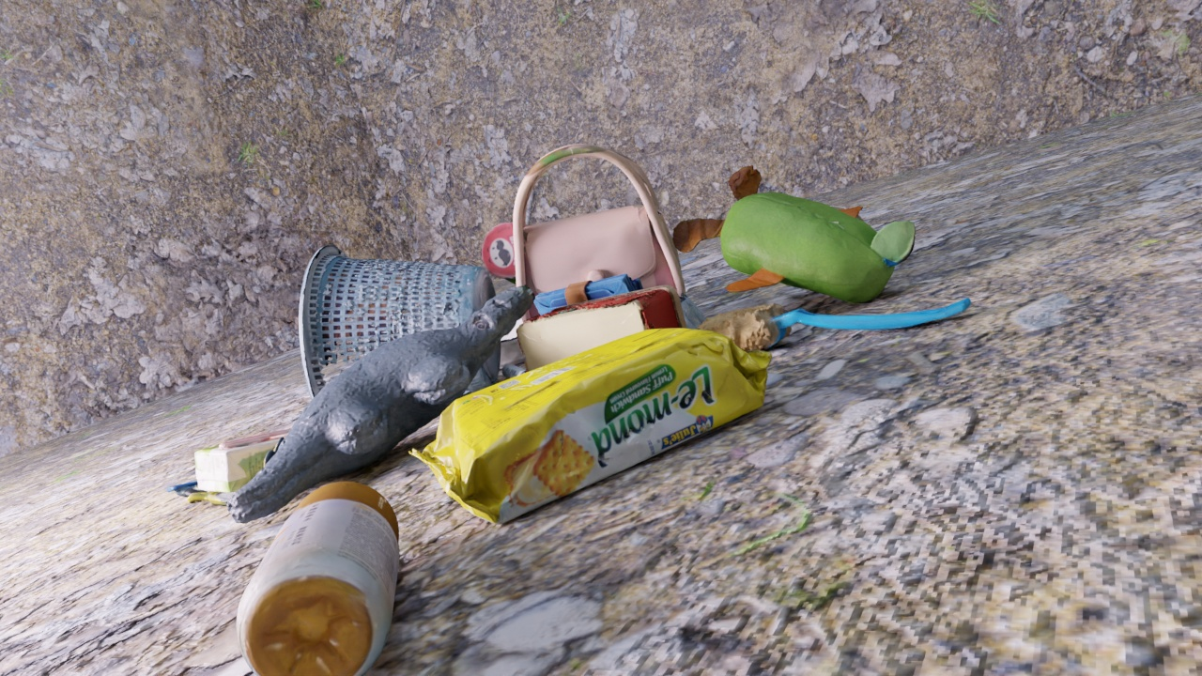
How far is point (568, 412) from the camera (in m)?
0.611
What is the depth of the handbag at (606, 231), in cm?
97.3
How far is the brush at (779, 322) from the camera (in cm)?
77.5
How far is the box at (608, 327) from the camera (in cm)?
84.9
